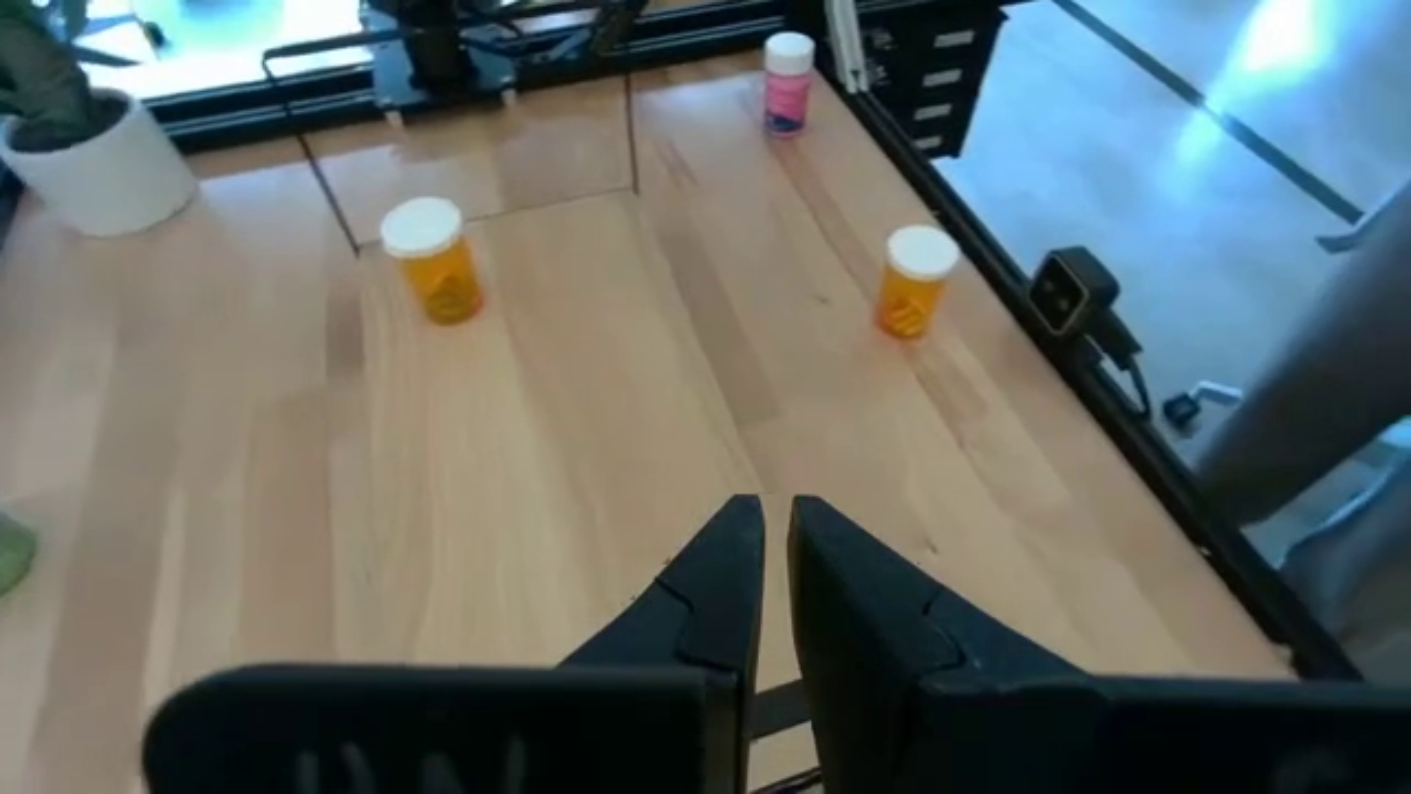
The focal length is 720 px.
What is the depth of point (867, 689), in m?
0.068
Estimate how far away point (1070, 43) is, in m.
2.365
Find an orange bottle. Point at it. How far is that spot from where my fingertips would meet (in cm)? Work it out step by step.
Where the fingertips would meet: pixel (779, 528), depth ≈ 11.0 cm
Orange bottle: pixel (922, 252), depth ≈ 46.2 cm
Forward = object depth − fingertip depth = 46.2 − 11.0 = 35.2 cm
Right of the fingertips ≈ 12.6 cm
Down from the fingertips ≈ -11.7 cm
Distance = √(forward² + right² + down²) = √(35.2² + 12.6² + (-11.7)²) = 39.2 cm
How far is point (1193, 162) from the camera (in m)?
1.962
